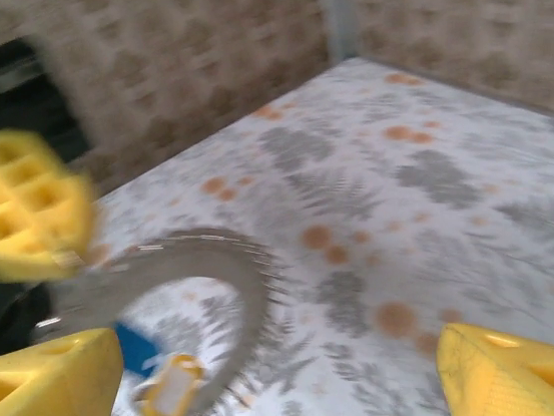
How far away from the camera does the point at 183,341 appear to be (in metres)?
0.44

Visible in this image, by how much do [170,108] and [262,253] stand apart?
0.41m

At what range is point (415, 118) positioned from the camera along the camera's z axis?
634 millimetres

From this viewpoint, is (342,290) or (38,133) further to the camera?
(342,290)

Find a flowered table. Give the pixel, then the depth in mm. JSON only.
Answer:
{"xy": [432, 155], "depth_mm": 560}

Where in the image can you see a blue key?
(136,348)

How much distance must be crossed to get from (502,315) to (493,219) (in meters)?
0.13

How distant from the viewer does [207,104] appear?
0.80 m

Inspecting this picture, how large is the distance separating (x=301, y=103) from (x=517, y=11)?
0.38 m

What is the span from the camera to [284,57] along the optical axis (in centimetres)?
84.6

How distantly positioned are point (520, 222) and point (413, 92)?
0.33 meters

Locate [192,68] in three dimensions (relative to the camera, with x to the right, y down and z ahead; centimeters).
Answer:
(-16.4, -27.1, 75.0)

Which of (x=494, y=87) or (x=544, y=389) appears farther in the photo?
(x=494, y=87)

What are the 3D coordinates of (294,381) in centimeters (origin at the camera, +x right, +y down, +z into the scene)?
(1.6, 16.7, 38.1)

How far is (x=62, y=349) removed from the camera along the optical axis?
8.0 centimetres

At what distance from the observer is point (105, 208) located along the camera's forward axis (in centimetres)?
67.1

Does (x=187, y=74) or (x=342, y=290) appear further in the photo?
(x=187, y=74)

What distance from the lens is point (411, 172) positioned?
0.55m

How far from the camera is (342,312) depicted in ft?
1.38
